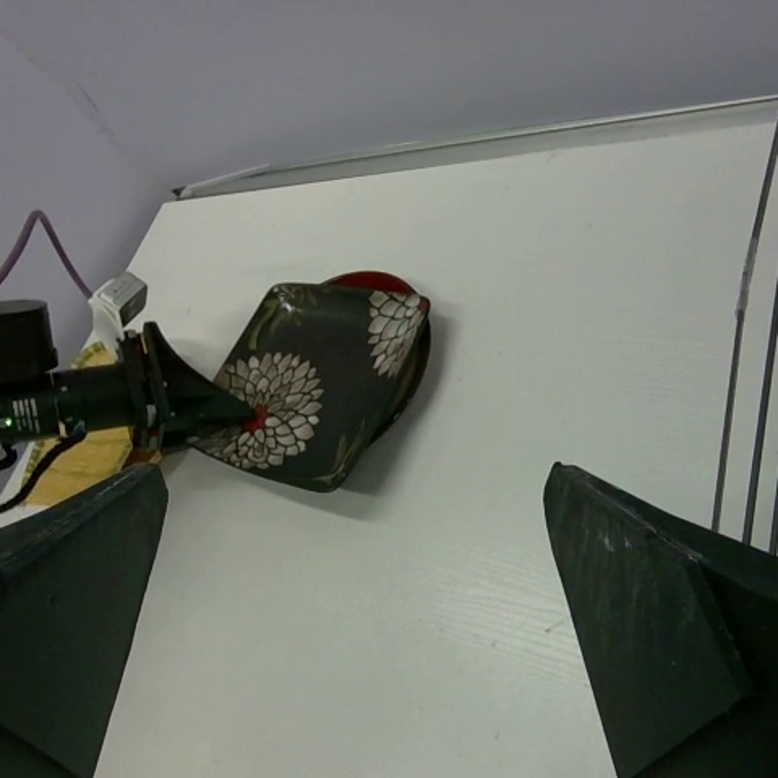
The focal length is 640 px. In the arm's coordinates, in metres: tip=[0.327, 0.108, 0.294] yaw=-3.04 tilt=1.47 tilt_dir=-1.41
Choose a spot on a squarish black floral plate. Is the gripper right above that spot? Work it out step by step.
Squarish black floral plate: at (308, 391)
Spot straight below the gripper: (619, 675)
Gap right in the image: about -0.206 m
Gap up in the image: about 0.246 m
Image right, in the arm's axes = (cos(yaw), sin(yaw)) = (cos(-3.04), sin(-3.04)) = (-0.995, -0.101)
Image up, in the arm's axes = (-sin(yaw), cos(yaw)) = (0.101, -0.995)
Move = gap right * image right + gap up * image up = -0.206 * (-0.995, -0.101) + 0.246 * (0.101, -0.995) = (0.230, -0.224) m
Goal = tip + move = (0.327, 0.108) + (0.230, -0.224) = (0.557, -0.116) m
Distance to move = sqrt(0.230^2 + (-0.224)^2) = 0.321 m
Lined up (within 0.02 m)? 0.321 >= 0.02, so no
